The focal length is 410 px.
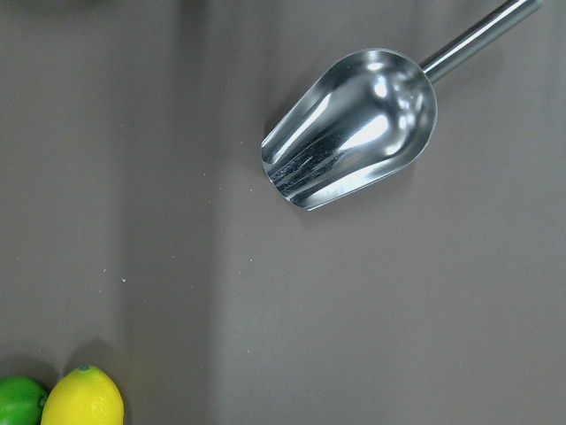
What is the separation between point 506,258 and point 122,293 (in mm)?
351

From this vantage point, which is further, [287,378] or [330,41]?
[287,378]

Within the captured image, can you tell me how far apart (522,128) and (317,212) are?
0.19m

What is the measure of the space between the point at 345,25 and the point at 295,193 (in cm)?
14.9

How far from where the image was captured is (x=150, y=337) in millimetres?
382

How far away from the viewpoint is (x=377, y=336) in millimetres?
379

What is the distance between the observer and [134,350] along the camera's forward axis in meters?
0.38

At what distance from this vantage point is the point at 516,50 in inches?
13.69

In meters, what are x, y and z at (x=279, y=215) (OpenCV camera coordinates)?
(-0.005, 0.004, 0.367)

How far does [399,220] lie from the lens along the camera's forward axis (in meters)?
0.37

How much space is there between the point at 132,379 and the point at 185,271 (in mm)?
118

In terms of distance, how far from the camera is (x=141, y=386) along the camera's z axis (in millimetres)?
387

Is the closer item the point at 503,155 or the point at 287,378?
the point at 503,155

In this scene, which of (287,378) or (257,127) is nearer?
(257,127)

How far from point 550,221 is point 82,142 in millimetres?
422

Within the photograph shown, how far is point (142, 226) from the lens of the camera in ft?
1.21

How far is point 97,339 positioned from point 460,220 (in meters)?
0.35

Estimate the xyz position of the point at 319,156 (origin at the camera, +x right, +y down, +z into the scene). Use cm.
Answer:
(3.0, -4.6, 34.0)

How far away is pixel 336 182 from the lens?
0.34 meters

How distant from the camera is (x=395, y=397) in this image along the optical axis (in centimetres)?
38.6

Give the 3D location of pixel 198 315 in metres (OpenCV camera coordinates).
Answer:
(-0.079, 0.097, 0.379)
